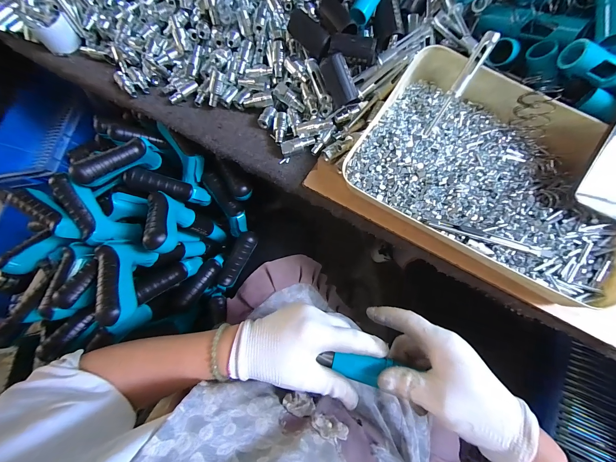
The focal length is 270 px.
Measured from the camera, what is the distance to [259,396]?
265 millimetres

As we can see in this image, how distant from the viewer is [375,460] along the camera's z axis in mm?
239

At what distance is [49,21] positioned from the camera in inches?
17.93

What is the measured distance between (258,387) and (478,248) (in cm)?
28.4

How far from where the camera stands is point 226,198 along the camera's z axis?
49.9cm

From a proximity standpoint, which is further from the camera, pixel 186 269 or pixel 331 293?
pixel 331 293

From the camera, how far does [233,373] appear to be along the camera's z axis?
26.3 centimetres

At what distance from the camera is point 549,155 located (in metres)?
0.360

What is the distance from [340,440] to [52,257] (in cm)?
59.2

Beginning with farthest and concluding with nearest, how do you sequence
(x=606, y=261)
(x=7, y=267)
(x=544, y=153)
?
1. (x=7, y=267)
2. (x=544, y=153)
3. (x=606, y=261)

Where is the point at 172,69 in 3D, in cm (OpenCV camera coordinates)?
(-22.8, -27.1, 45.4)

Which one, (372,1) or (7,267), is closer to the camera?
(372,1)

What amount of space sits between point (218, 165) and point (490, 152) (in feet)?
1.386

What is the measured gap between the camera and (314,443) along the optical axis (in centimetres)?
22.5

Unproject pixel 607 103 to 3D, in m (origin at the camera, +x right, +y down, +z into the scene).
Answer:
(0.346, -0.148, 0.312)

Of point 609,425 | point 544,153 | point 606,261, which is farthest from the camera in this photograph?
point 609,425

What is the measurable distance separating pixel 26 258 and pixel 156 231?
302mm

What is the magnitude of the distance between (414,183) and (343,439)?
279mm

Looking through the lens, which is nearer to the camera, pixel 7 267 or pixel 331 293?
pixel 7 267

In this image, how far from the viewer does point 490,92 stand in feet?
1.199

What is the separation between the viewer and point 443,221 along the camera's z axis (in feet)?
1.038

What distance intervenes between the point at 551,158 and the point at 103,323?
60.3 cm

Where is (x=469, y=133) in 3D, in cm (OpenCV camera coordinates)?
(21.9, -13.2, 36.7)
